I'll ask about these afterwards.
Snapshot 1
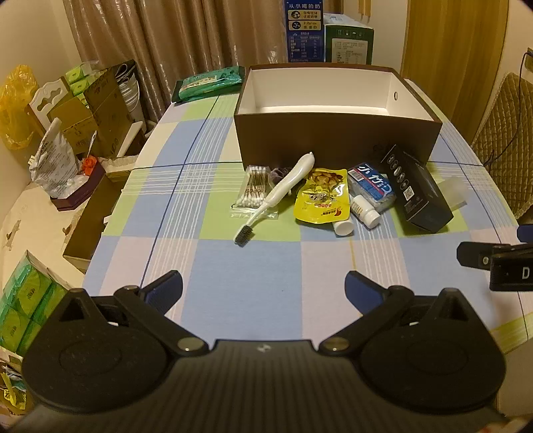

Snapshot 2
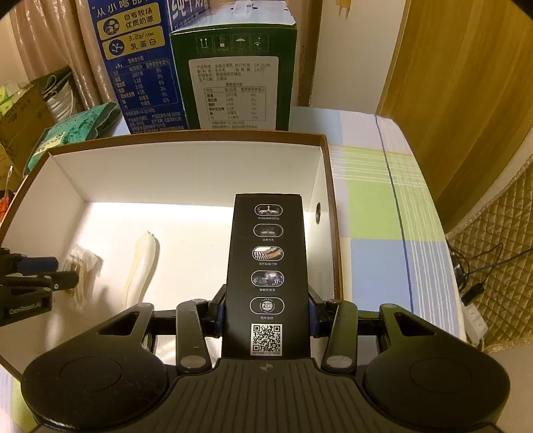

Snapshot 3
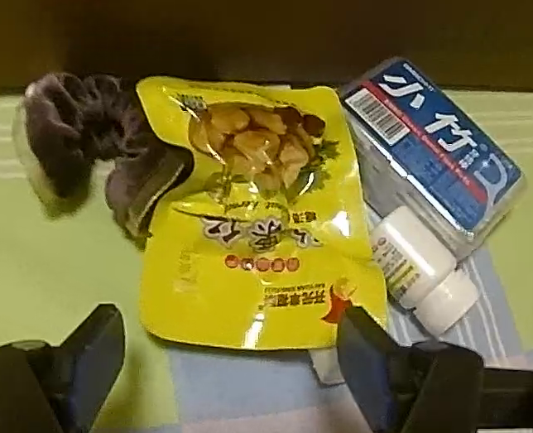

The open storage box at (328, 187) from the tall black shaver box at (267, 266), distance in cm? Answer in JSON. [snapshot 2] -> {"answer_cm": 9.4}
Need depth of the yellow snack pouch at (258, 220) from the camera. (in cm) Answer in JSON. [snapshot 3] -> {"answer_cm": 21.0}
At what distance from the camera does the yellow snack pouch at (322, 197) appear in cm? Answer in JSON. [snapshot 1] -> {"answer_cm": 34.8}
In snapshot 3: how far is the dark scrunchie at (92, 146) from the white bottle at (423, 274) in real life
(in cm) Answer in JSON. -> {"answer_cm": 13.1}
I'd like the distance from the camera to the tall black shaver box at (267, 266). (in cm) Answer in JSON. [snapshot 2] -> {"answer_cm": 12.1}
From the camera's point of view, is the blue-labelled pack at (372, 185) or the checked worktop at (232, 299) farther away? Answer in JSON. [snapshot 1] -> {"answer": "blue-labelled pack"}
